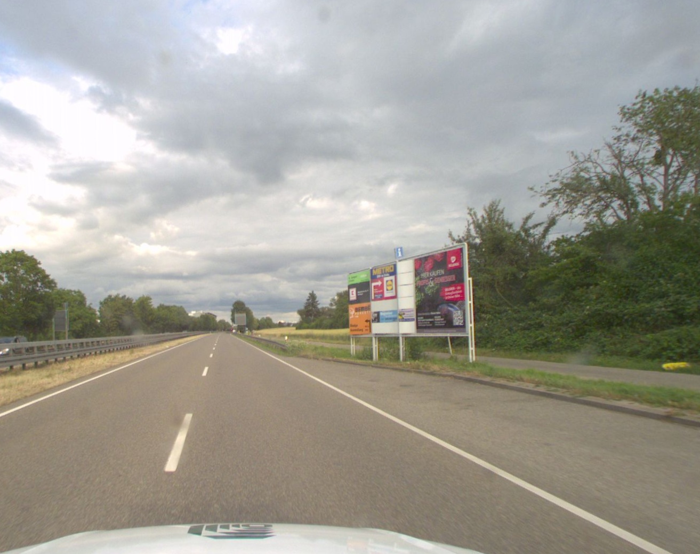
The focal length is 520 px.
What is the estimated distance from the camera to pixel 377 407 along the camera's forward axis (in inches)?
404

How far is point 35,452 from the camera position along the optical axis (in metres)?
5.70

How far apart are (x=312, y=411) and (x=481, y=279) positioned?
21.0 metres

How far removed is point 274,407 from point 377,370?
8784 mm

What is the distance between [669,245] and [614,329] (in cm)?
407

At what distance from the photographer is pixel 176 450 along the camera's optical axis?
20.3ft

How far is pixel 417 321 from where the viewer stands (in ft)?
65.8

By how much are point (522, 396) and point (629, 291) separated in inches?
462

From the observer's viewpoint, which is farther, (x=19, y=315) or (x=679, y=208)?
(x=19, y=315)

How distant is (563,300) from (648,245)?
144 inches

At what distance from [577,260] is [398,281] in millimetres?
9154

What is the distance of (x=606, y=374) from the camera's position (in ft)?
50.3

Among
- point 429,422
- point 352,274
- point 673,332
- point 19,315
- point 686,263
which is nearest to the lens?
point 429,422

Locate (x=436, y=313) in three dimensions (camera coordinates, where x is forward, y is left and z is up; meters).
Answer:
(19.03, -2.76, -1.28)

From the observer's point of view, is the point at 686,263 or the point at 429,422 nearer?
the point at 429,422

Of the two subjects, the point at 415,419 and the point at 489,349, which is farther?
the point at 489,349

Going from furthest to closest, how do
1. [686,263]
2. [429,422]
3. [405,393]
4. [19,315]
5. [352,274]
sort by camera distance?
1. [19,315]
2. [352,274]
3. [686,263]
4. [405,393]
5. [429,422]

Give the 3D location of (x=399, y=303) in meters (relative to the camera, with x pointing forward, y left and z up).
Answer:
(20.90, -1.67, -1.05)

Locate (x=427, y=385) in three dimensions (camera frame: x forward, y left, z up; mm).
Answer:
(14097, -1878, -2797)

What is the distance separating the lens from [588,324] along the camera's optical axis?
22.2m

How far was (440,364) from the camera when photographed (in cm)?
1776

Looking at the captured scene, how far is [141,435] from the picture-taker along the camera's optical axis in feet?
22.9

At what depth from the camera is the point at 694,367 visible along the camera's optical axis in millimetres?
15103
